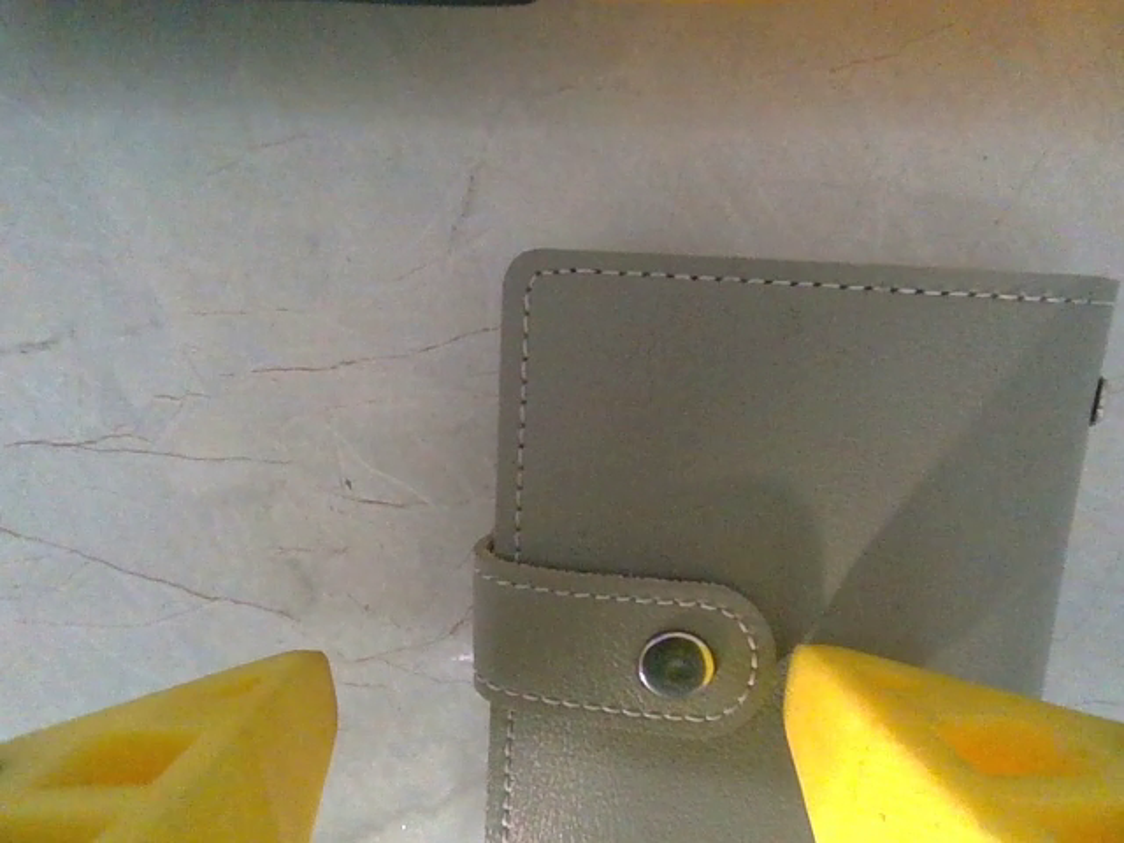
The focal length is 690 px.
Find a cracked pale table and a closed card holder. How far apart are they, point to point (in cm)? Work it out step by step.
Cracked pale table: at (229, 266), depth ≈ 10.8 cm
Closed card holder: at (792, 439), depth ≈ 8.6 cm
Offset across the image ≈ 8.5 cm
Depth offset = 10.8 - 8.6 = 2.2 cm
Total distance = √(offset across the image² + depth offset²) = √(8.5² + 2.2²) = 8.8 cm
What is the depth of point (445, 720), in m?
0.119
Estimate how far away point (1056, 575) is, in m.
0.090
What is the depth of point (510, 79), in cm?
10.1
